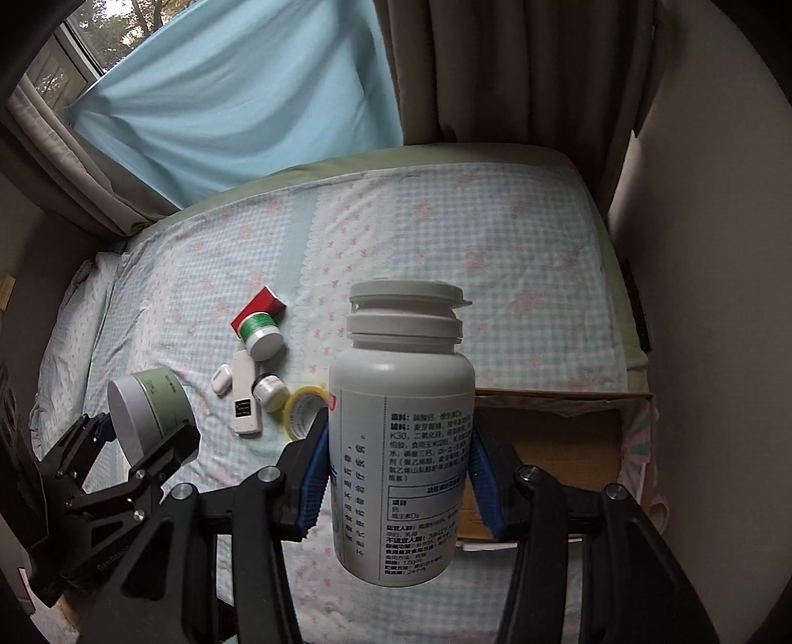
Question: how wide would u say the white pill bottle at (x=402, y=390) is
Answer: Roughly 5 cm

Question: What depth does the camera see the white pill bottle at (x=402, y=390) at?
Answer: Roughly 8 cm

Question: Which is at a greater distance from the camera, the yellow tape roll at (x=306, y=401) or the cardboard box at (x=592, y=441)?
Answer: The yellow tape roll

